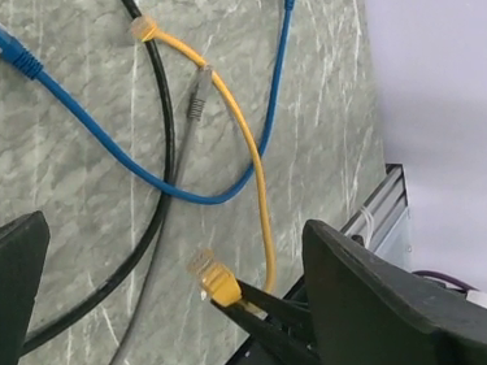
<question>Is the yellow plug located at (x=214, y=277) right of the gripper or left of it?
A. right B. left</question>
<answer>A</answer>
